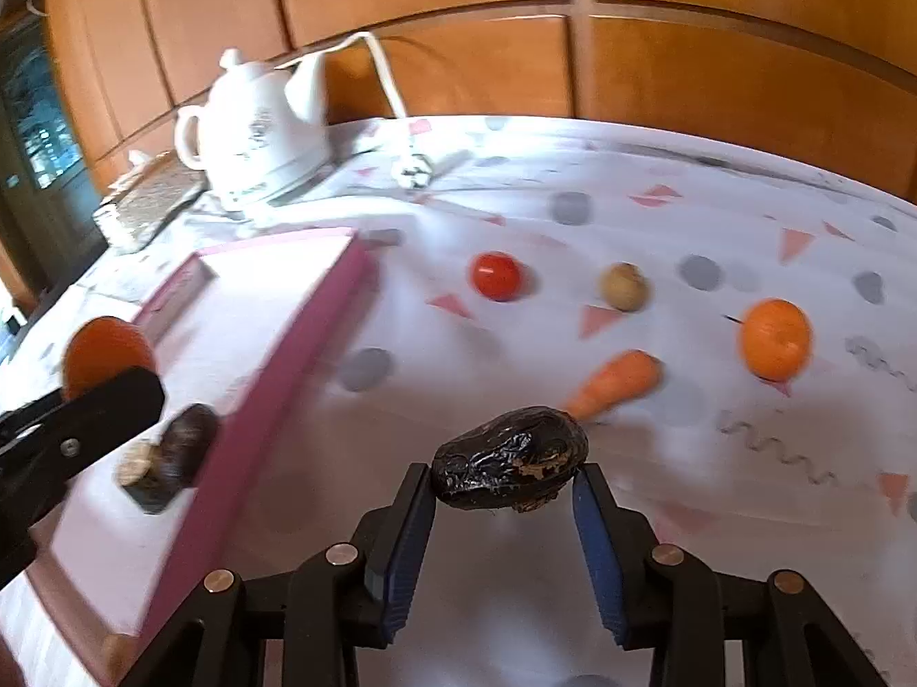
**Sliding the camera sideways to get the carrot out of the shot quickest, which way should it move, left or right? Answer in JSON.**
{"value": "left"}

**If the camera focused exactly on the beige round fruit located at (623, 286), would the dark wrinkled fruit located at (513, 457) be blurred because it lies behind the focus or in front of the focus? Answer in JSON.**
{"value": "in front of the focus"}

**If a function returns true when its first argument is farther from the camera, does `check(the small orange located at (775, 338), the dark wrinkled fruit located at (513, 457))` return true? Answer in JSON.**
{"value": "yes"}

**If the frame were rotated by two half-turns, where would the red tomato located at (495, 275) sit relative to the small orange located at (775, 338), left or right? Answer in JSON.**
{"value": "left"}

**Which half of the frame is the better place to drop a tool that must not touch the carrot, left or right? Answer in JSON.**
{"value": "left"}

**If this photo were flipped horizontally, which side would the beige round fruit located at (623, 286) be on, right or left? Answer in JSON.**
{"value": "left"}

